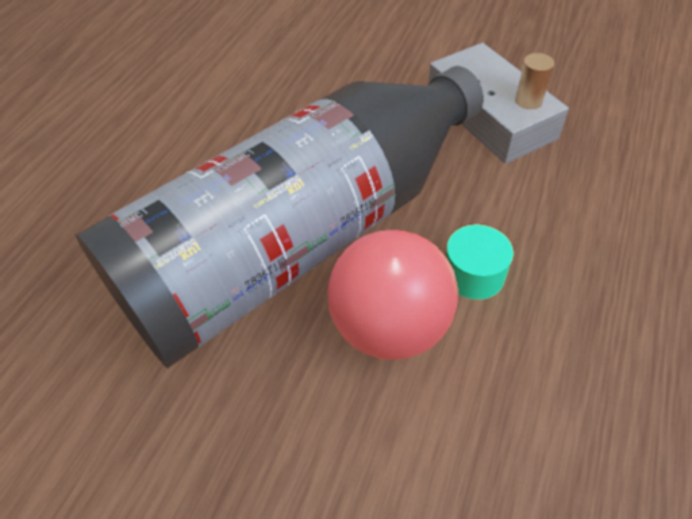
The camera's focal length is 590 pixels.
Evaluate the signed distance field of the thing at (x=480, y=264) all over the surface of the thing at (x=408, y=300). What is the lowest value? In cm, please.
approximately 1.1 centimetres
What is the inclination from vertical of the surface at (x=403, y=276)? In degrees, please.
approximately 69 degrees
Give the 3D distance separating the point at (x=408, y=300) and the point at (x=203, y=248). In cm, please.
approximately 8.4 centimetres
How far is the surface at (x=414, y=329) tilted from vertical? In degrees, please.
approximately 24 degrees
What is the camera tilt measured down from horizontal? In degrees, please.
approximately 52 degrees
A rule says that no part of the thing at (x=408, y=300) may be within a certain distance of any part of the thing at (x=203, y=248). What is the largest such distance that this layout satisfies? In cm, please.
approximately 0.9 centimetres
